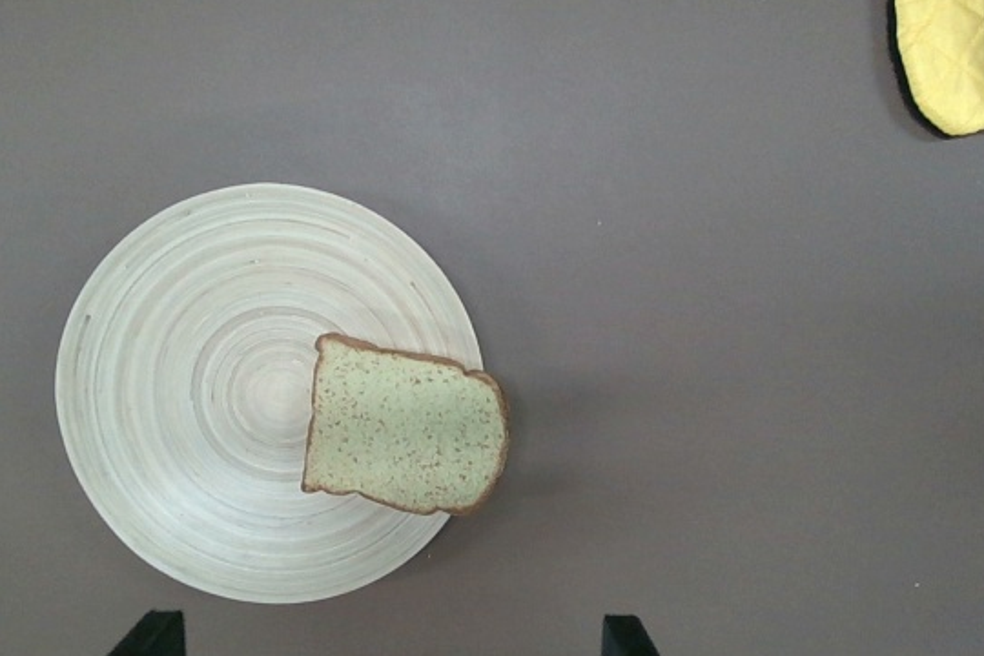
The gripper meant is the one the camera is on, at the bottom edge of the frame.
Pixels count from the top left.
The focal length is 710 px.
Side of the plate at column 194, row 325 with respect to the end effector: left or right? Left
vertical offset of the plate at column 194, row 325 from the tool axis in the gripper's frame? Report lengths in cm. 5.8 cm up
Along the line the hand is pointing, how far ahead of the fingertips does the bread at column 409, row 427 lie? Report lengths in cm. 32.3 cm
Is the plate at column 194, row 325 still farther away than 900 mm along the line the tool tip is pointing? No
